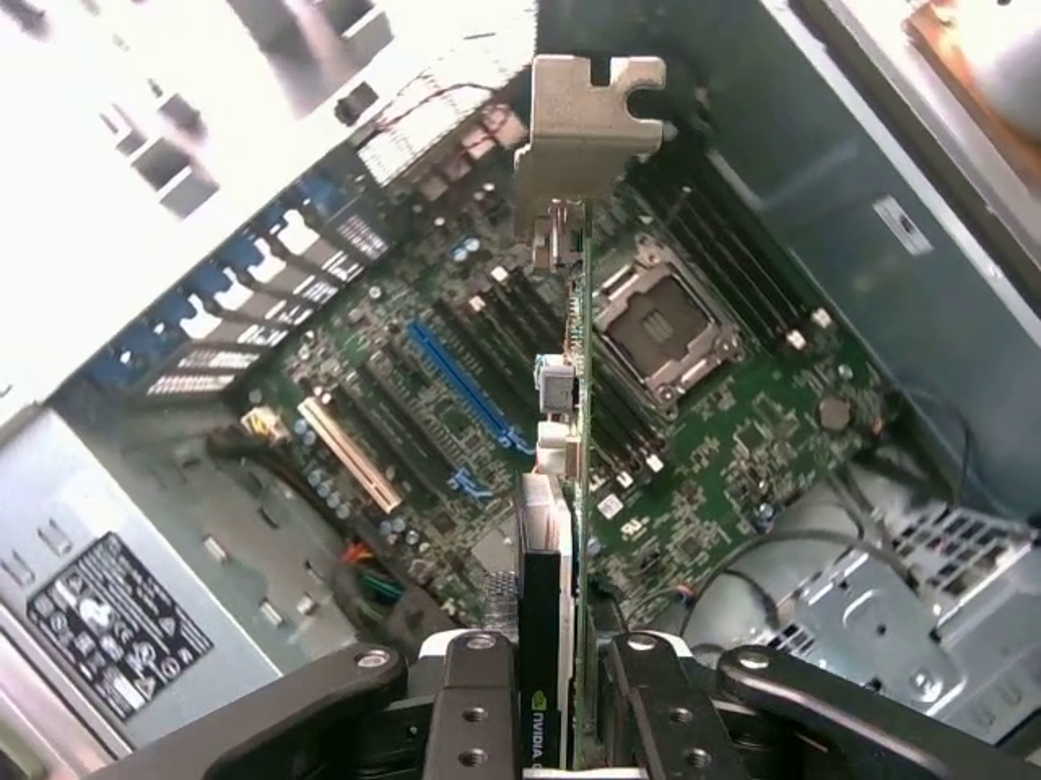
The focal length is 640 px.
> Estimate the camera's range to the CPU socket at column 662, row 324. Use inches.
15.7 inches
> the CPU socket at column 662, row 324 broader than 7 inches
no
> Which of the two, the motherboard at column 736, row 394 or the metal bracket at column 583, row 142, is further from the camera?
the motherboard
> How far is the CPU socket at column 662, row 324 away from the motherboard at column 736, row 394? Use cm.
6.4 centimeters
